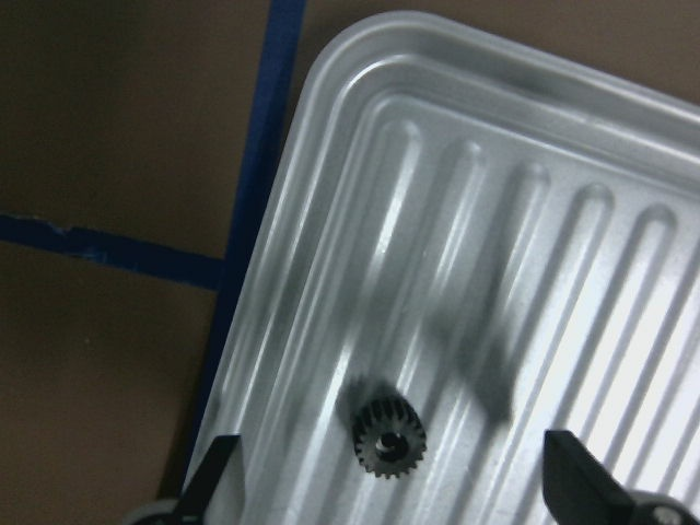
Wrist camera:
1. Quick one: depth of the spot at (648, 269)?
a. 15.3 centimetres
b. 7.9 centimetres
a. 15.3 centimetres
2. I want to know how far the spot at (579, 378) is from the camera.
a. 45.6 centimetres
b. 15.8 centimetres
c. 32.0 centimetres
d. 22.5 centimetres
b. 15.8 centimetres
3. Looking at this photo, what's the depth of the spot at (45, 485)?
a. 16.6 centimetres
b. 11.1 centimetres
a. 16.6 centimetres
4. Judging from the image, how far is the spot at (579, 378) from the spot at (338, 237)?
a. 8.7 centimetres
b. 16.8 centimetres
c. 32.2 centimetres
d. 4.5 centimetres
a. 8.7 centimetres
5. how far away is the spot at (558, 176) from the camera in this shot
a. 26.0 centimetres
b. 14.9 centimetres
b. 14.9 centimetres
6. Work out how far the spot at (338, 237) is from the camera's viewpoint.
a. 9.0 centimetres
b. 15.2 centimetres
b. 15.2 centimetres
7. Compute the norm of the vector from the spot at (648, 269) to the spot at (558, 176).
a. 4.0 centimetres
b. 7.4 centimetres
a. 4.0 centimetres
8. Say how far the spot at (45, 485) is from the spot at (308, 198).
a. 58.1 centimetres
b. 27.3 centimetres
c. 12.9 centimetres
c. 12.9 centimetres
